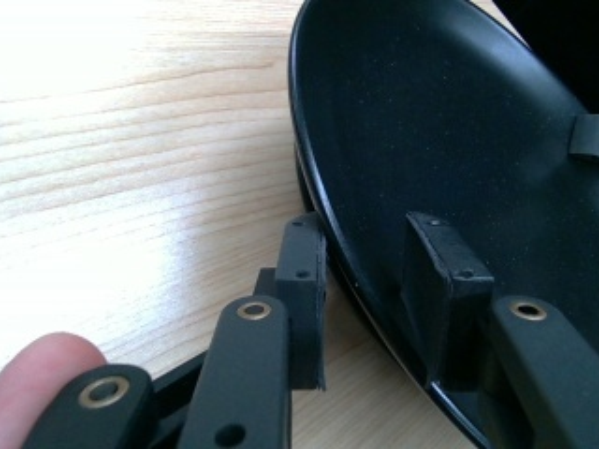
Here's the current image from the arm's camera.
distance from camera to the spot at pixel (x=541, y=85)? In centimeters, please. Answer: The spot at pixel (x=541, y=85) lies at roughly 21.5 centimeters from the camera.
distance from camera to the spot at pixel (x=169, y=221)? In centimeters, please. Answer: The spot at pixel (x=169, y=221) lies at roughly 14.7 centimeters from the camera.
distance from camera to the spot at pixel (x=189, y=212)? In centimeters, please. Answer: The spot at pixel (x=189, y=212) lies at roughly 15.1 centimeters from the camera.
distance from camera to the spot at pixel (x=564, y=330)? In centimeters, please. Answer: The spot at pixel (x=564, y=330) lies at roughly 6.2 centimeters from the camera.
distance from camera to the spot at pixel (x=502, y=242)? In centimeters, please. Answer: The spot at pixel (x=502, y=242) lies at roughly 17.5 centimeters from the camera.
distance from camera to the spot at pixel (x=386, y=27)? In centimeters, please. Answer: The spot at pixel (x=386, y=27) lies at roughly 18.5 centimeters from the camera.
